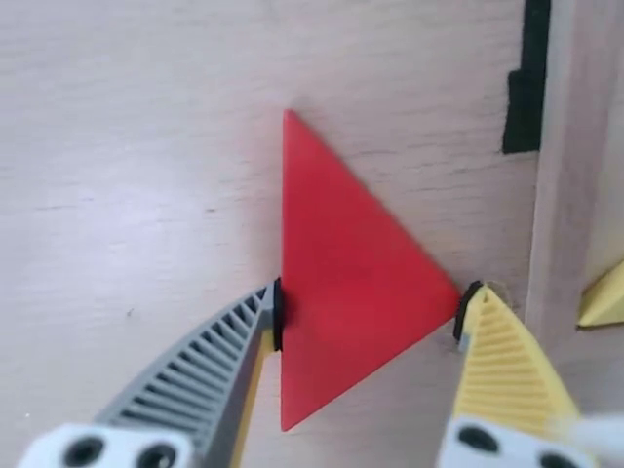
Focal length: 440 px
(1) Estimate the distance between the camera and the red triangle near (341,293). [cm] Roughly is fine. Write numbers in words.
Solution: Twelve centimetres.
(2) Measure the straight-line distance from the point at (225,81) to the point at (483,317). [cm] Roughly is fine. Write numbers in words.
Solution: Eight centimetres.
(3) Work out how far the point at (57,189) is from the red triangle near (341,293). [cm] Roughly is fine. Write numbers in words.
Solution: Eight centimetres.
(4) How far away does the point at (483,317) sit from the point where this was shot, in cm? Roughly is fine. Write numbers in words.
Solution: Eleven centimetres.
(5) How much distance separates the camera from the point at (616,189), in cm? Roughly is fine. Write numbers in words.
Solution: Eleven centimetres.
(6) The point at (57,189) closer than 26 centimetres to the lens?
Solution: Yes.
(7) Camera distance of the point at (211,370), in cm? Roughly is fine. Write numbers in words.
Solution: Nine centimetres.
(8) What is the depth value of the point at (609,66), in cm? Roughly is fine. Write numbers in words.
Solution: Ten centimetres.
